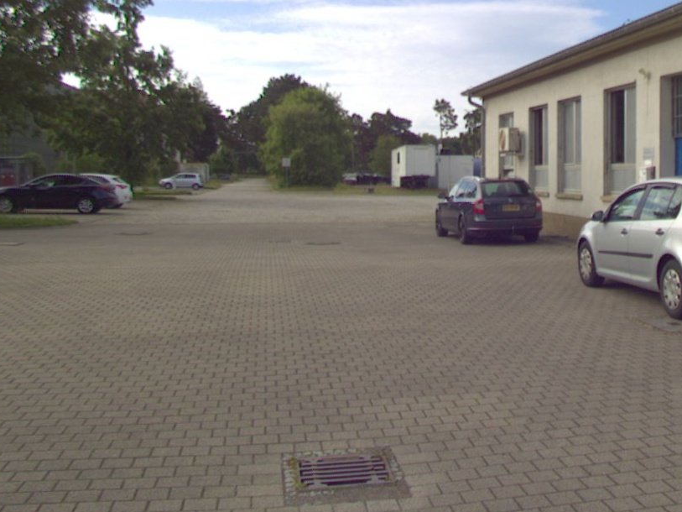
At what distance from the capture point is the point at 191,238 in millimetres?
23152

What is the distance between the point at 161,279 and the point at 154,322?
11.6 ft

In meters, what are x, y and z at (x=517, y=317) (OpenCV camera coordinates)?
(1.98, 0.67, 9.30)

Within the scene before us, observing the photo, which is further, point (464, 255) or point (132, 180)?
point (132, 180)

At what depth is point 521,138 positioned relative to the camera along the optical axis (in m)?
22.9

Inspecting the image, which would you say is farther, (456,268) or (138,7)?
(138,7)

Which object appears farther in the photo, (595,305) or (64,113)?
(64,113)

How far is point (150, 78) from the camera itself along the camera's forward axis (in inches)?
2015

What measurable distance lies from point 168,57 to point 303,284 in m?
44.2

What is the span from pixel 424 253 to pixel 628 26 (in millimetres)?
6139

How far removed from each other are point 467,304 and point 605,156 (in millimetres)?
8519

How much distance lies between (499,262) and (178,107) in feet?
132

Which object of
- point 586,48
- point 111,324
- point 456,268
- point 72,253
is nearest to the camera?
point 111,324

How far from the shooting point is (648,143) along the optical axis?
15.1 m

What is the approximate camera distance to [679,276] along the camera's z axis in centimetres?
842

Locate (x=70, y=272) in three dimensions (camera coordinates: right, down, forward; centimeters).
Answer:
(-423, 22, 1405)

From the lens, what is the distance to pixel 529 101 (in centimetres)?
2212

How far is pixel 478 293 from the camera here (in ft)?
36.0

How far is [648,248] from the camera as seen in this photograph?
30.0 feet

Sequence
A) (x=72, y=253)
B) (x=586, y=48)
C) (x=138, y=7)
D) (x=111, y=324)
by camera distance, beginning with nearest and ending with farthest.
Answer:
(x=111, y=324) → (x=586, y=48) → (x=72, y=253) → (x=138, y=7)

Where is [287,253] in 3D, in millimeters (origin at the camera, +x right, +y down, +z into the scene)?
(-1137, -89, 18878)

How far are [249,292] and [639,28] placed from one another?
823cm

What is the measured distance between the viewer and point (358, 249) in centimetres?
1929
